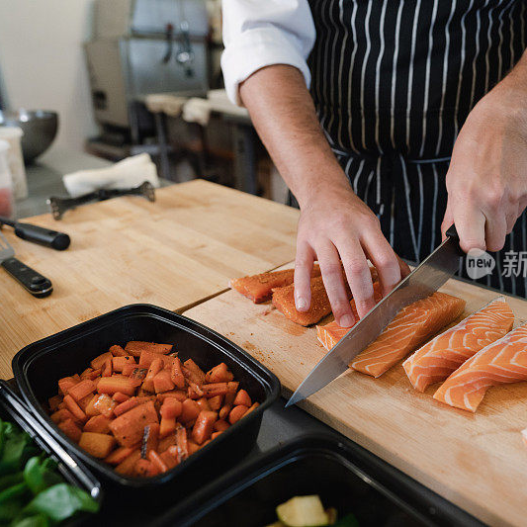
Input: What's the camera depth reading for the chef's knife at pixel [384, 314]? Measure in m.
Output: 0.425 metres
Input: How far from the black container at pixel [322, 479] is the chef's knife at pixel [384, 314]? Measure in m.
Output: 0.159 metres
